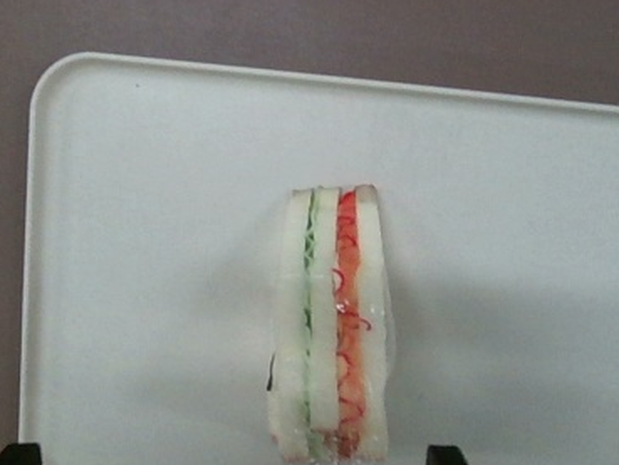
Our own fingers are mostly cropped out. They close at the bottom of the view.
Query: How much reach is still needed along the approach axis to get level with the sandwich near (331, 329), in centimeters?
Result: roughly 13.7cm
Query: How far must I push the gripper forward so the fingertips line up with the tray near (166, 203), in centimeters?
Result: roughly 21.2cm
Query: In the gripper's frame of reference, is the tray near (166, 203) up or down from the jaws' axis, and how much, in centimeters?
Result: up: 4.1cm
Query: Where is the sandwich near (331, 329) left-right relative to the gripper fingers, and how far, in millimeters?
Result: right: 33mm
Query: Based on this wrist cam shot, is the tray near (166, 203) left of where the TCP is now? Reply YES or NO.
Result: YES
